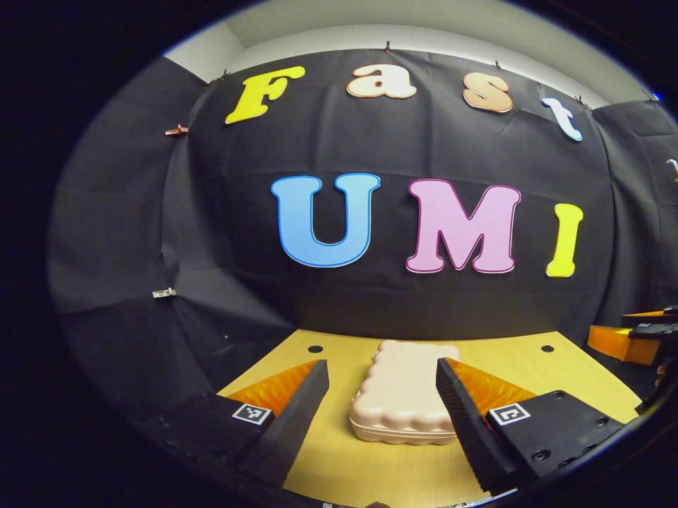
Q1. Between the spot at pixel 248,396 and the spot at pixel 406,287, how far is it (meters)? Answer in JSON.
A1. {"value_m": 0.622}

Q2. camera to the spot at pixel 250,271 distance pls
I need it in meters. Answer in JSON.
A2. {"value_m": 0.820}

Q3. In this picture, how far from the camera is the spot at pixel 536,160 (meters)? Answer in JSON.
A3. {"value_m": 0.435}

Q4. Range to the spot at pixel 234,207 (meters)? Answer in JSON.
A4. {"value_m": 0.786}

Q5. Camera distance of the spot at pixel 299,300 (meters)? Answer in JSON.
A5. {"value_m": 0.786}

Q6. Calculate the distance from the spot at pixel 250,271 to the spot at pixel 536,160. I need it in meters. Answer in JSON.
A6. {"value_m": 1.081}

